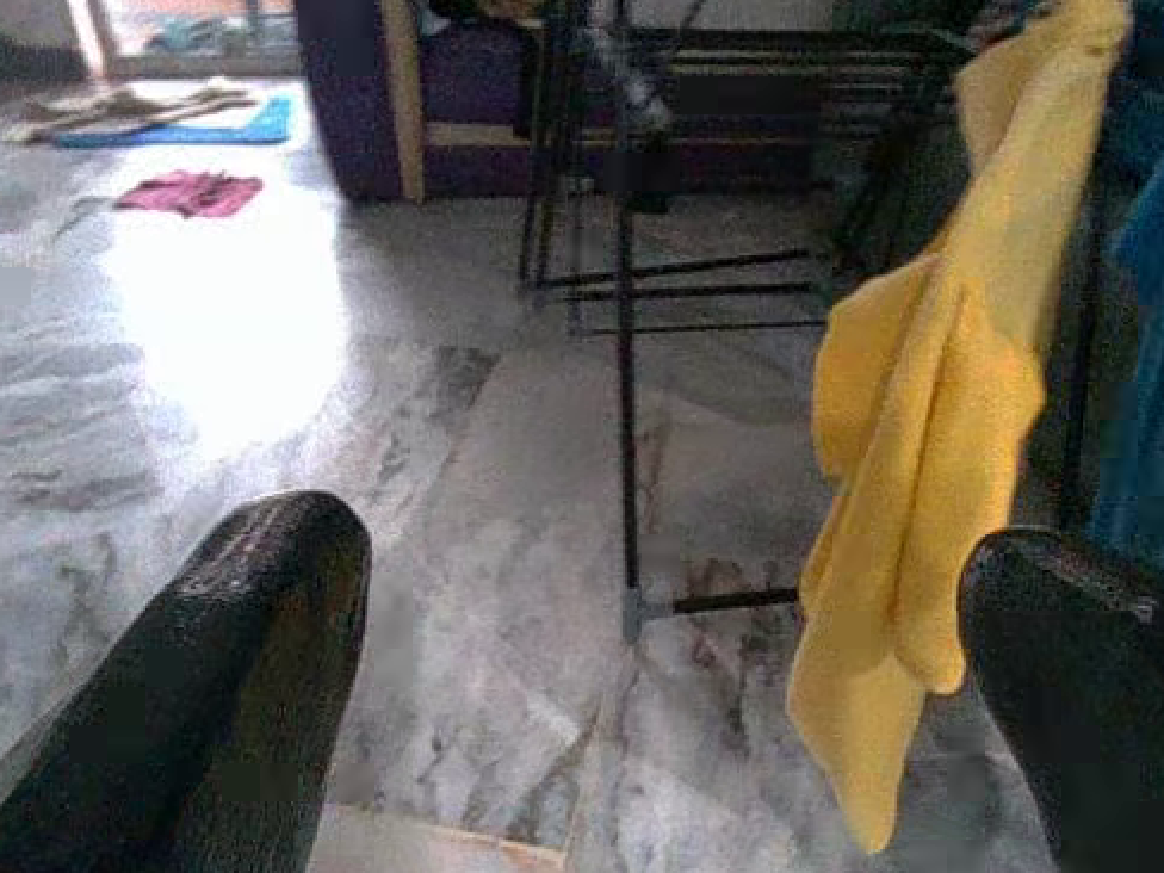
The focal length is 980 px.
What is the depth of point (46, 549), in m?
1.12
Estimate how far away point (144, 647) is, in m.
0.07
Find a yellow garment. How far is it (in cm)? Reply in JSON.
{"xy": [929, 378], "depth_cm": 40.8}
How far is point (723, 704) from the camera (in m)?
1.00
